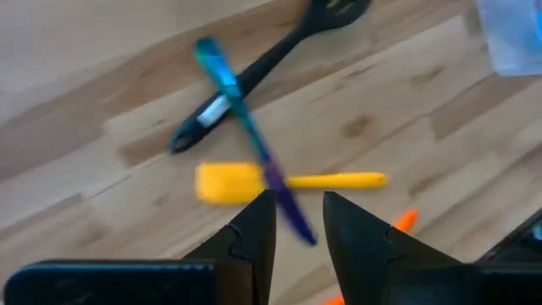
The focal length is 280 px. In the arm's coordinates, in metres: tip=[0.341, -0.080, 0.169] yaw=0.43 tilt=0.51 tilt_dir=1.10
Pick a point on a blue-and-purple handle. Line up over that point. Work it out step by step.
Blue-and-purple handle: at (261, 147)
Where the gripper would land: (215, 169)
Gap right in the picture ~ 0.041 m
Gap up in the picture ~ 0.020 m
Picture right, in the arm's axes = (cos(yaw), sin(yaw)) = (cos(0.43), sin(0.43)) = (0.909, 0.417)
Picture up, in the arm's axes = (-sin(yaw), cos(yaw)) = (-0.417, 0.909)
Move = gap right * picture right + gap up * picture up = 0.041 * (0.909, 0.417) + 0.020 * (-0.417, 0.909) = (0.029, 0.035) m
Goal = tip + move = (0.341, -0.080) + (0.029, 0.035) = (0.370, -0.045) m
Length of the move = sqrt(0.029**2 + 0.035**2) = 0.045 m
Lined up before moving (within 0.02 m)? 0.045 >= 0.02, so no
